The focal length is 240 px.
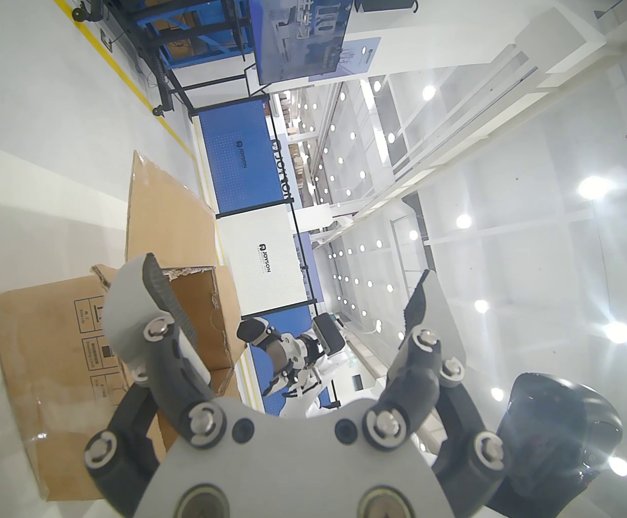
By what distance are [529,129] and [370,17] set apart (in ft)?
8.90

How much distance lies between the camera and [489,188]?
12.815 feet

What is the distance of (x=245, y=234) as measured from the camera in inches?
125.65

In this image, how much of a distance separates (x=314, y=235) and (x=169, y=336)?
6.31m

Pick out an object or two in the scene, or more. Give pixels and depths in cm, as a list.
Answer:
- box [64,343]: 20.3 cm

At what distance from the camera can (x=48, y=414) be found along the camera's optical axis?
0.19 metres

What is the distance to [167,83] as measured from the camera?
2.33 metres

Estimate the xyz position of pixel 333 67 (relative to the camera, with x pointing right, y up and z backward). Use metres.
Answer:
(0.206, 1.941, -2.405)

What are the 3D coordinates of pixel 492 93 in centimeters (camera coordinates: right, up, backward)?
(255.5, 235.0, -339.4)

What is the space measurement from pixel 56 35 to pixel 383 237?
5897 millimetres

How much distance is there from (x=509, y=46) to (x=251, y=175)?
382.3 centimetres

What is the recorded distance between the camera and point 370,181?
5791 mm

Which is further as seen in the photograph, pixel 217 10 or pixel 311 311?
pixel 311 311

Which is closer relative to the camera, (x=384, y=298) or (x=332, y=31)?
(x=332, y=31)

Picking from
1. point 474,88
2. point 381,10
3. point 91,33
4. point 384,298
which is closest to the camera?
point 91,33

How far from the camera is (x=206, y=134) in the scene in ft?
10.47

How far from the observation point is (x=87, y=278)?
0.710 ft

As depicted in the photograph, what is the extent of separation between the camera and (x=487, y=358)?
13.708 feet
